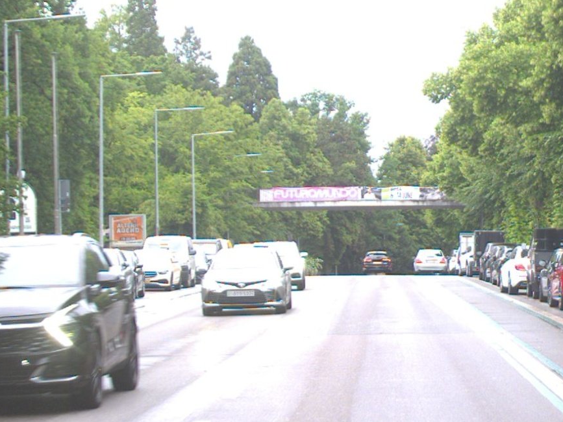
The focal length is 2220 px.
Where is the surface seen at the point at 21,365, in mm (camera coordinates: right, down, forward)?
(-2353, 1395, 20215)

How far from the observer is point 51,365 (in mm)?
20421

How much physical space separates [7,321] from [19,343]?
23cm

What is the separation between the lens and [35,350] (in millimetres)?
20200

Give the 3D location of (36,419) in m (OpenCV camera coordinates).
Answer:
(-2.18, 1.84, 19.87)

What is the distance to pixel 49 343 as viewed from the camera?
67.0ft

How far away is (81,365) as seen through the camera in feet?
67.0

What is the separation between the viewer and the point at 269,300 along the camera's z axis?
48.4 m

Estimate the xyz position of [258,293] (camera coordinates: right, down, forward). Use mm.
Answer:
(-506, 1780, 48220)

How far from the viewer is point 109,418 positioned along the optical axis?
1966cm

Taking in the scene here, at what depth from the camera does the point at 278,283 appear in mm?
48357

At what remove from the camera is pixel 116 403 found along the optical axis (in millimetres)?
20833

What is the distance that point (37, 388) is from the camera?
20315 mm
